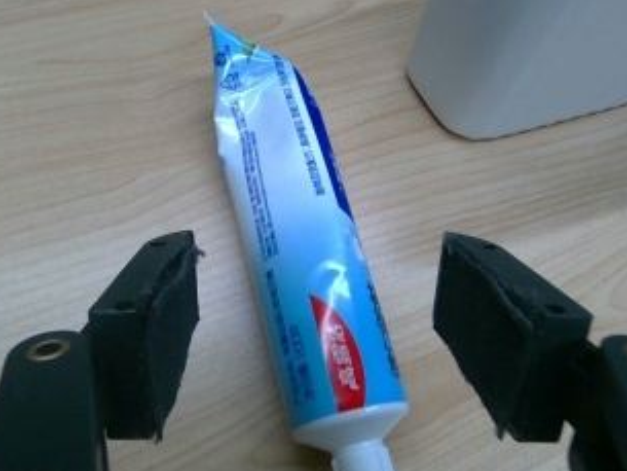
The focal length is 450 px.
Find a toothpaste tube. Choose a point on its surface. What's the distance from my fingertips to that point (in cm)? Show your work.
Where the fingertips would meet: at (313, 268), depth ~ 11.4 cm
Toothpaste tube: at (334, 360), depth ~ 13.2 cm
Forward = object depth - fingertip depth = 13.2 - 11.4 = 1.8 cm
Right of the fingertips ~ 0.8 cm
Down from the fingertips ~ 2.9 cm
Distance = sqrt(forward**2 + right**2 + down**2) = sqrt(1.8**2 + 0.8**2 + 2.9**2) = 3.5 cm
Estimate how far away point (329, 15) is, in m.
0.27
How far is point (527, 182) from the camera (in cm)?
21.6
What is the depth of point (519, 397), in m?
0.07
